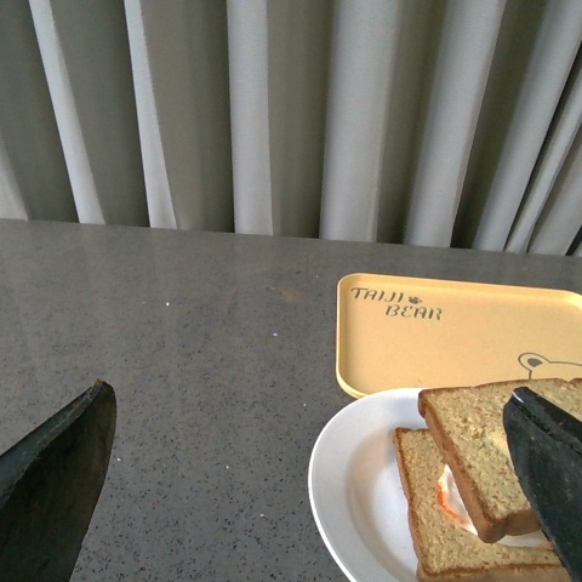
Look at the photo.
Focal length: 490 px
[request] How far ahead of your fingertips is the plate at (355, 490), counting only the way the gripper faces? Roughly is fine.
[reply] 0.15m
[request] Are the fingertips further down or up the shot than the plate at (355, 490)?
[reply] up
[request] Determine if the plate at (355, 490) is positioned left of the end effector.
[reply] nope
